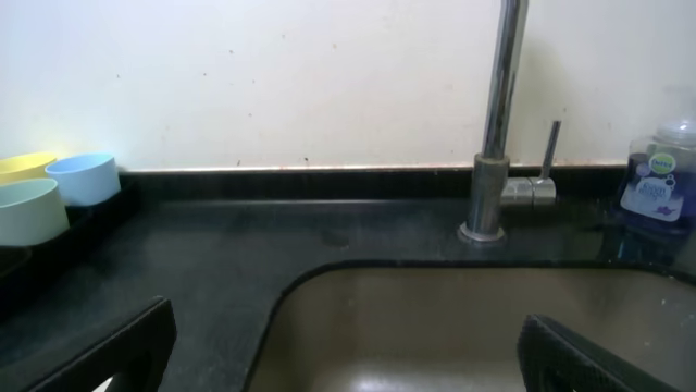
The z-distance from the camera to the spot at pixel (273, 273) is 15 inches.
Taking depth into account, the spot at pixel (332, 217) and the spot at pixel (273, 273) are 5 inches apart.
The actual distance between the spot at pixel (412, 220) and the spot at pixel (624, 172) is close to 11 inches.
